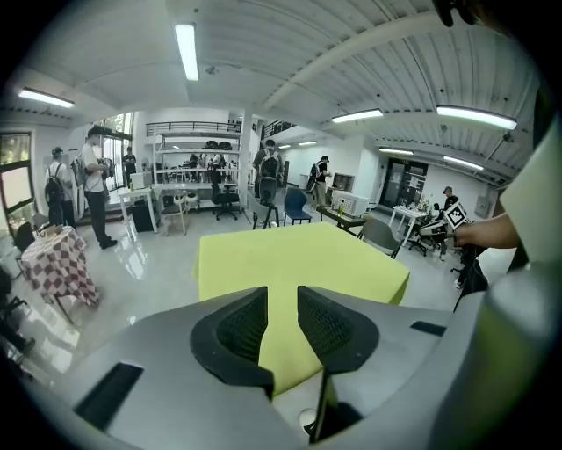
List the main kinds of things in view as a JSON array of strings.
["gripper", "tables", "tablecloths", "chairs", "people", "shelves", "ceiling lights", "windows"]
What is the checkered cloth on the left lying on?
A small table
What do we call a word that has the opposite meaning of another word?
A word with the opposite meaning of another is called an antonym.
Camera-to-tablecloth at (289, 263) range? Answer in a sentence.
It's about 0.53 metres away.
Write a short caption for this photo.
Gripper facing a table in a busy workshop
